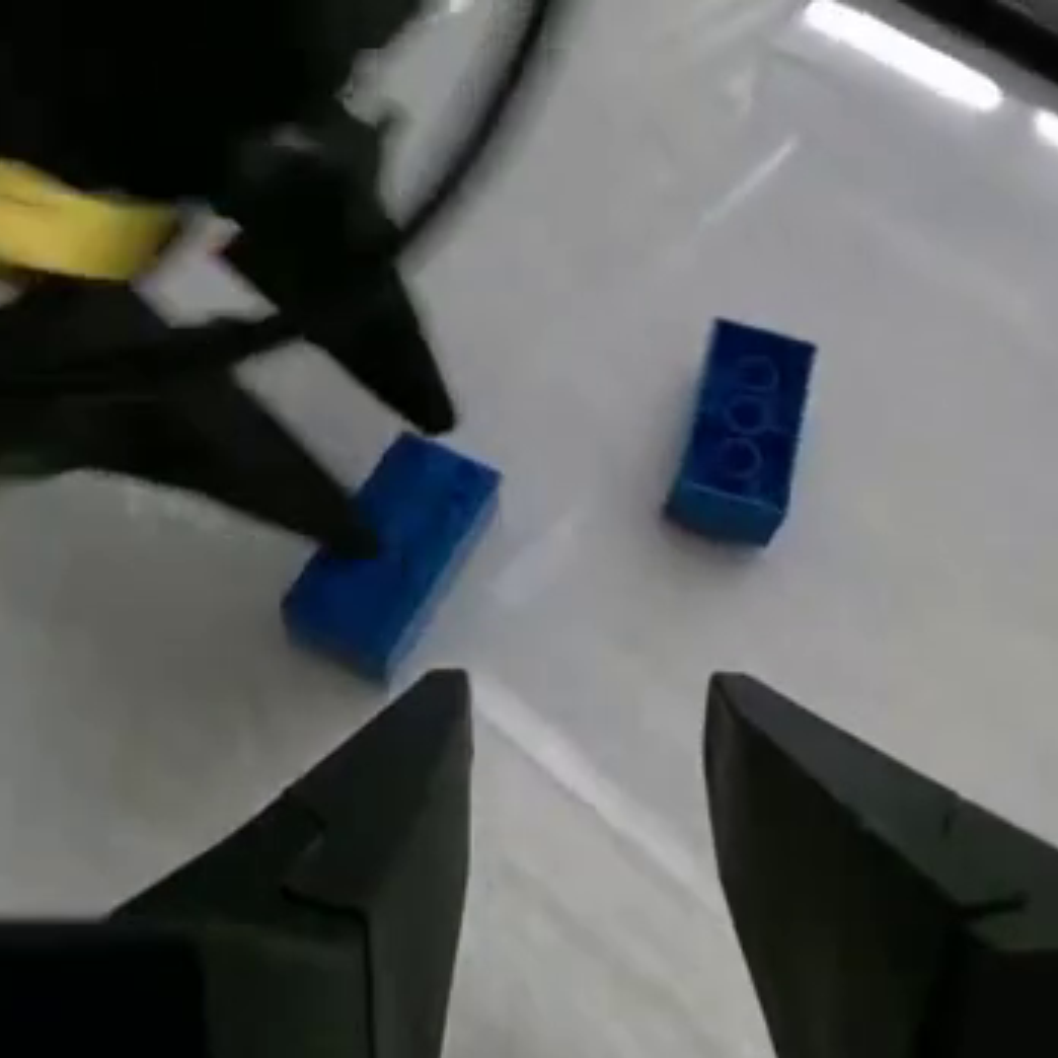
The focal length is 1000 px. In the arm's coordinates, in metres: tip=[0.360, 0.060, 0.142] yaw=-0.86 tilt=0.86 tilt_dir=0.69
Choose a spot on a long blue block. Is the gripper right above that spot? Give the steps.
Long blue block: pixel (360, 603)
Going straight down, the gripper lands at: (531, 923)
Gap right in the picture ≈ -0.044 m
Gap up in the picture ≈ 0.075 m
Picture right, in the arm's axes = (cos(yaw), sin(yaw)) = (cos(-0.86), sin(-0.86)) = (0.652, -0.758)
Picture up, in the arm's axes = (-sin(yaw), cos(yaw)) = (0.758, 0.652)
Move = gap right × picture right + gap up × picture up = -0.044 × (0.652, -0.758) + 0.075 × (0.758, 0.652) = (0.028, 0.082) m
Target = tip + move = (0.360, 0.060) + (0.028, 0.082) = (0.388, 0.142) m
Distance to move = √(0.028² + 0.082²) = 0.087 m
Lined up (within 0.02 m)? 0.087 ≥ 0.02, so no
